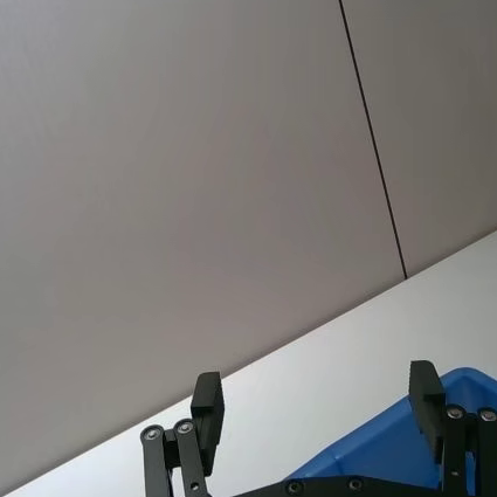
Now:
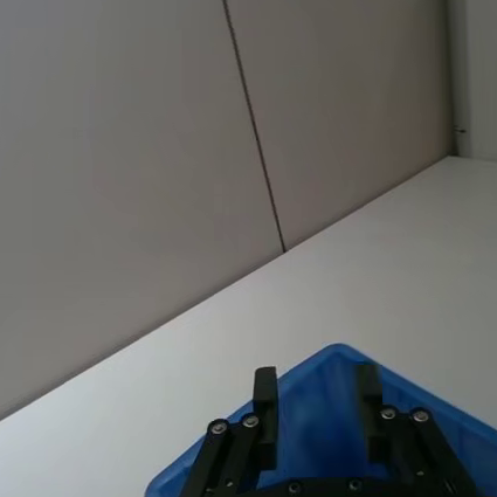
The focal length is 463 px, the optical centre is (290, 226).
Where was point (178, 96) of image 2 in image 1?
[303, 125]
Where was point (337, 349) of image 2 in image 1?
[465, 373]
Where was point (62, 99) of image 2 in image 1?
[203, 131]
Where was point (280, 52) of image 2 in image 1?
[401, 78]
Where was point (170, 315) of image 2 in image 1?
[292, 335]
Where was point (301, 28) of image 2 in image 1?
[422, 54]
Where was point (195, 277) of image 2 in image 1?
[317, 300]
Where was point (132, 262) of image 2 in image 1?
[259, 281]
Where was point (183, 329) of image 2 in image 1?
[304, 349]
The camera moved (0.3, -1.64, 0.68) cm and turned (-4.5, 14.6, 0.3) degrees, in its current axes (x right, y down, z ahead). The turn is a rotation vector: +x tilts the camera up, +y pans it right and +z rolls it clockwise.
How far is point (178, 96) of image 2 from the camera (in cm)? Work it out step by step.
In image 1: (303, 125)
Lens distortion: small
Without the rotation = (303, 125) rotated by (4.5, -14.6, -0.3) degrees = (181, 83)
Disparity in y = 83 - 96 = -13 px
Pixels from centre = 83 - 226 = -143 px
Depth = (focal length * move down - pixels from centre * move ahead) / disparity = (463 * (-1.64) - (-143) * 0.68) / (-13) = (-759.32 - (-97.24)) / (-13) = -662.08 / (-13) = 50.9 cm
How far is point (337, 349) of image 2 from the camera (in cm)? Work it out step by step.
In image 1: (465, 373)
Lens distortion: small
Without the rotation = (465, 373) rotated by (4.5, -14.6, -0.3) degrees = (338, 326)
Disparity in y = 326 - 349 = -23 px
Pixels from centre = 326 - 226 = 100 px
Depth = (focal length * move down - pixels from centre * move ahead) / disparity = (463 * (-1.64) - 100 * 0.68) / (-23) = (-759.32 - 68) / (-23) = -827.32 / (-23) = 36.0 cm
